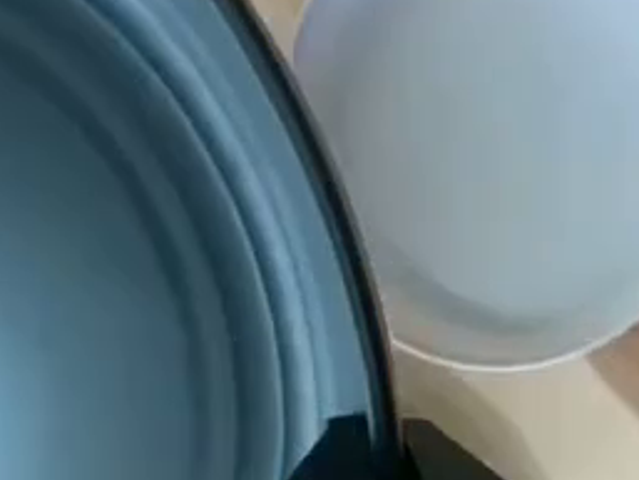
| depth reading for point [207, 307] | 123 millimeters |
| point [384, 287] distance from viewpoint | 360 millimeters |
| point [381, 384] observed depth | 97 millimeters |
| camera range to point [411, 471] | 87 millimeters |
